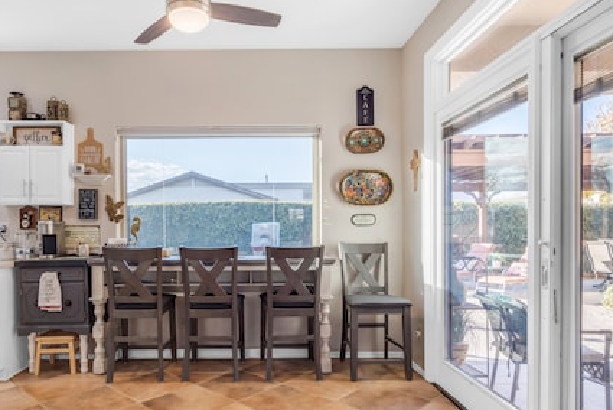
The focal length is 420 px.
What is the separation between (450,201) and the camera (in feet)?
10.4

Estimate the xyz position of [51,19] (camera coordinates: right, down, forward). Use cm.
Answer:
(-199, -143, 312)

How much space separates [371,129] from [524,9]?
5.47 ft

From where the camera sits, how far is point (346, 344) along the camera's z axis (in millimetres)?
3741

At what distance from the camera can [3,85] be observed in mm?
3588

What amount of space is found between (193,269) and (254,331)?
0.91 metres

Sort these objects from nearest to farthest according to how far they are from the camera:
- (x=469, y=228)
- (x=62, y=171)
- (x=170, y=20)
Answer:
(x=170, y=20) < (x=469, y=228) < (x=62, y=171)

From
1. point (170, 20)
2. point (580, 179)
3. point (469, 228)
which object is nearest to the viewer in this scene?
point (580, 179)

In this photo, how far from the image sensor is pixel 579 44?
79.3 inches

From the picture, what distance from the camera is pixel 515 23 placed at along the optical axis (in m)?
2.48

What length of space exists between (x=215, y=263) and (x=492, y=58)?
224 cm

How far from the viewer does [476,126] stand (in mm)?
2803

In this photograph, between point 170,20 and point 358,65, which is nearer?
point 170,20

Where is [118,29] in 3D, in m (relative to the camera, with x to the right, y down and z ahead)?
(-1.55, -1.43, 3.37)

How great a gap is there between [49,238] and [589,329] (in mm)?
3722

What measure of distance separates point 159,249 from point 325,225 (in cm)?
154

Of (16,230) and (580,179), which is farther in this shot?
(16,230)

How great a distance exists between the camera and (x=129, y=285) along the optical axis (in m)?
3.02

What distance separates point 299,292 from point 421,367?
3.93ft

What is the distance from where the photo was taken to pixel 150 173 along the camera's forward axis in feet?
12.5

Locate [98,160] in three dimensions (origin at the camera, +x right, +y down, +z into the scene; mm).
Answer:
(-1920, -403, 3672)

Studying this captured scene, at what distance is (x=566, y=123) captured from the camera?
2.08 metres
